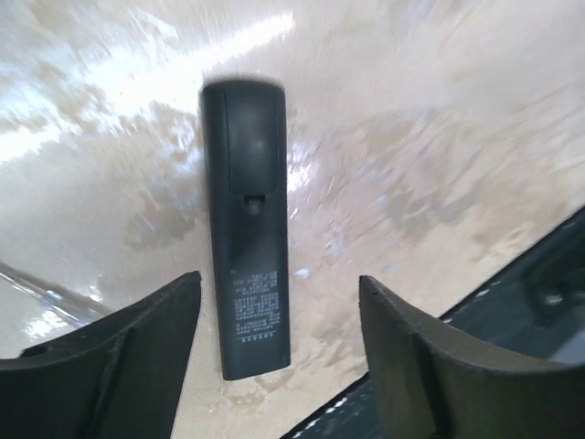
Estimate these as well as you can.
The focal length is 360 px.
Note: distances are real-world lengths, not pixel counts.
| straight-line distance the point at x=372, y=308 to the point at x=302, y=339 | 148 mm |
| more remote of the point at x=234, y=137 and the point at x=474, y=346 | the point at x=234, y=137 |
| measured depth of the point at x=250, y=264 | 212 mm |
